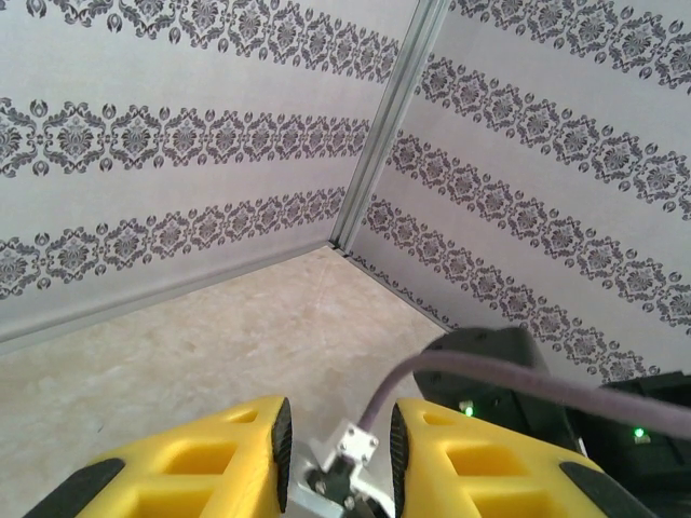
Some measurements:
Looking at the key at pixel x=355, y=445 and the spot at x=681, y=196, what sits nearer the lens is the key at pixel x=355, y=445.
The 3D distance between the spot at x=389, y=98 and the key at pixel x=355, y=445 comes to 65.6 cm.
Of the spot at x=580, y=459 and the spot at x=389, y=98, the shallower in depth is the spot at x=580, y=459.
